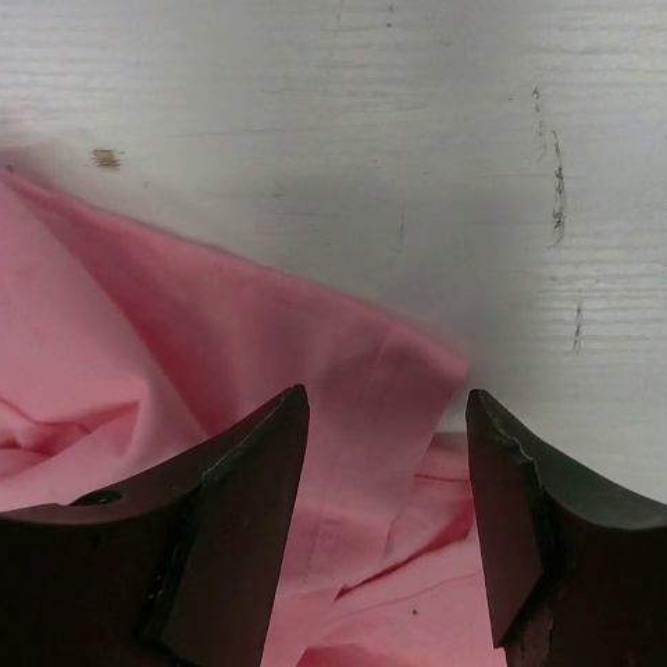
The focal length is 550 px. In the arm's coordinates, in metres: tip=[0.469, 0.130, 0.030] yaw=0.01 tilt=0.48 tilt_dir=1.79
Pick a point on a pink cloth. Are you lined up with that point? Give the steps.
Pink cloth: at (122, 341)
Spot straight below the gripper: (389, 390)
Error right in the picture ~ -0.068 m
Error up in the picture ~ 0.019 m
Picture right, in the arm's axes = (cos(yaw), sin(yaw)) = (cos(0.01), sin(0.01)) = (1.000, 0.010)
Picture up, in the arm's axes = (-sin(yaw), cos(yaw)) = (-0.010, 1.000)
Move = error right * picture right + error up * picture up = -0.068 * (1.000, 0.010) + 0.019 * (-0.010, 1.000) = (-0.068, 0.018) m
New position = tip + move = (0.469, 0.130) + (-0.068, 0.018) = (0.401, 0.148) m
Length of the move = sqrt((-0.068)**2 + 0.018**2) = 0.070 m
Lined up (within 0.02 m)? 0.070 >= 0.02, so no
